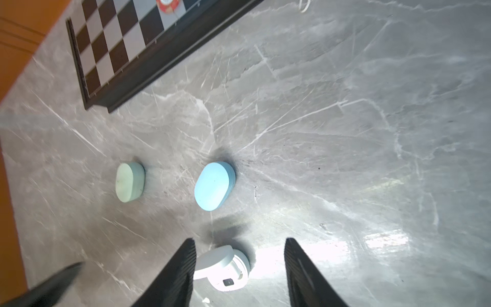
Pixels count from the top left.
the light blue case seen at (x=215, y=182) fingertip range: 11 cm
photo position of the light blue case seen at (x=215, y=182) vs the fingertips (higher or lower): higher
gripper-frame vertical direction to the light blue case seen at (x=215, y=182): down
